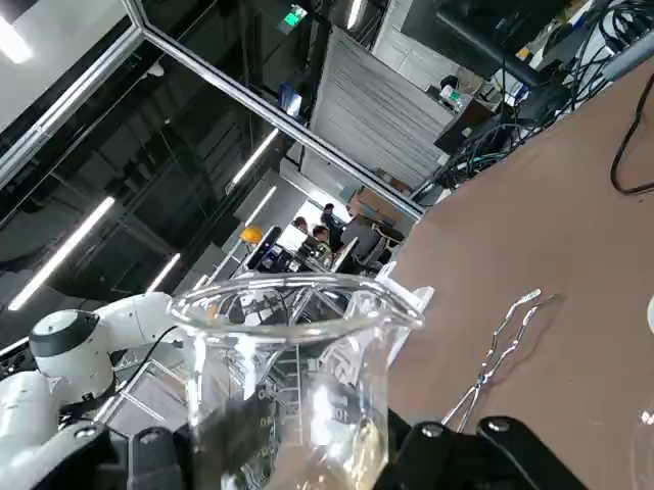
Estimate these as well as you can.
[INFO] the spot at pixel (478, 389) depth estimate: 41cm
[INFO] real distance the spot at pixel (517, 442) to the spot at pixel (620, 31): 72cm
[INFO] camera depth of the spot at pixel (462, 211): 91cm
